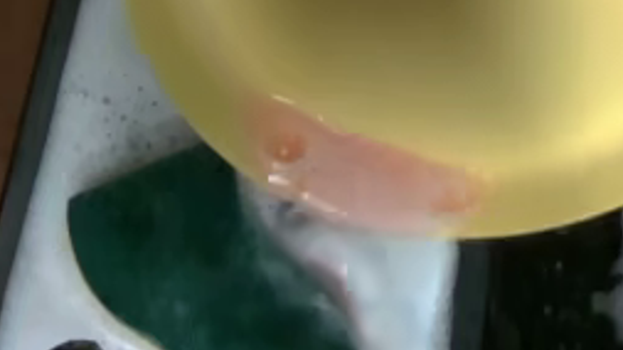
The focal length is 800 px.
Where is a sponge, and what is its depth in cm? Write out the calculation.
Position in the image: (188, 272)
Edge pixels: (149, 337), (276, 249)
Apparent size = √((276 - 149)² + (337 - 249)²) = 155 px
Real size ≈ 5.6 cm
Distance from the camera = focal length · real size / apparent size = 800 · 5.6 / 155 = 28.9 cm
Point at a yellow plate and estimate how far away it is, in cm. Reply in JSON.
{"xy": [466, 1], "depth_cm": 23.3}
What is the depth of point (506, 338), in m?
0.360
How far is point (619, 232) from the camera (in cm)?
39.1
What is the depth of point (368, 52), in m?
0.236
